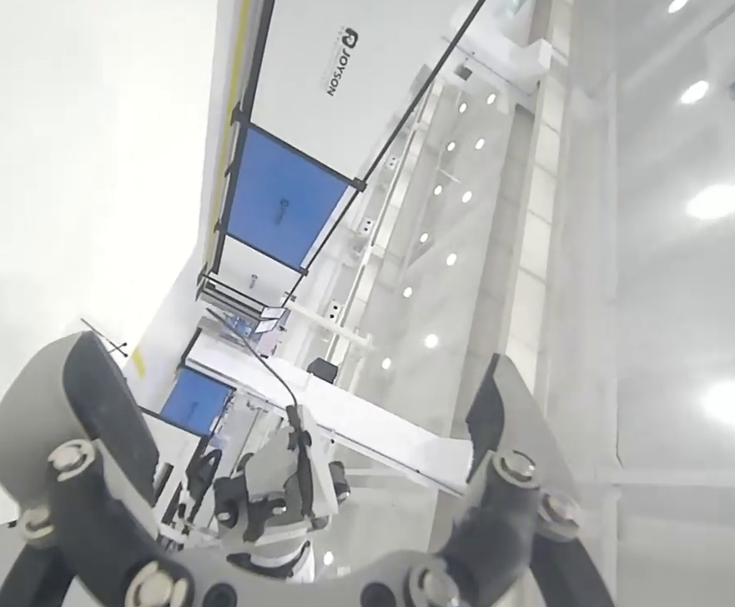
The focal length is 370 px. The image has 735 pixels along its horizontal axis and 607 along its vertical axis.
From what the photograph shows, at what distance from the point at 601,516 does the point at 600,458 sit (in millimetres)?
424

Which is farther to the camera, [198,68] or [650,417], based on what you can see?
[650,417]

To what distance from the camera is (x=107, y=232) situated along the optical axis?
0.373 meters

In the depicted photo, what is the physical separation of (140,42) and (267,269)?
2.858 metres

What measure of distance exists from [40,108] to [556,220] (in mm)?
4900

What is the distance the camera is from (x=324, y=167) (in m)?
2.163

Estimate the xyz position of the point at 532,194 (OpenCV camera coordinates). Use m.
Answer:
(1.679, -1.140, 4.462)

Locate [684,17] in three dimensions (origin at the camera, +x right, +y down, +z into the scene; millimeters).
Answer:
(2986, -2791, 4472)

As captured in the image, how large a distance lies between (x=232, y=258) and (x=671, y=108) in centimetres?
430.9

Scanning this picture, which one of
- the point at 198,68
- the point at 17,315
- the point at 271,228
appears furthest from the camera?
the point at 271,228

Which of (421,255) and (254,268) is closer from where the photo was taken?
(254,268)

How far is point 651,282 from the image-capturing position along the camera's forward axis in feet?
11.938

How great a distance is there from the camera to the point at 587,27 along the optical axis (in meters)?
5.146

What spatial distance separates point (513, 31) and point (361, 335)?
4.082 m

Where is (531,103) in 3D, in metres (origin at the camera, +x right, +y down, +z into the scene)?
(1.877, -2.384, 5.078)

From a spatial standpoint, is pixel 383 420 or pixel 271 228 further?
pixel 383 420

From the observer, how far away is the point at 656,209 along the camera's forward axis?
387.4 cm

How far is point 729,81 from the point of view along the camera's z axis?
3870 millimetres

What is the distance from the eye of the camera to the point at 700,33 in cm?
425.2

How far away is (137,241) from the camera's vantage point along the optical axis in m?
0.475

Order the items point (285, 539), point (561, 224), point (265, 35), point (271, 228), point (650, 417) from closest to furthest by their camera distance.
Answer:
point (285, 539) < point (265, 35) < point (271, 228) < point (650, 417) < point (561, 224)

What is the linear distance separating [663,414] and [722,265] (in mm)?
1184

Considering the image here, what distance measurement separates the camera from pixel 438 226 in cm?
530.5
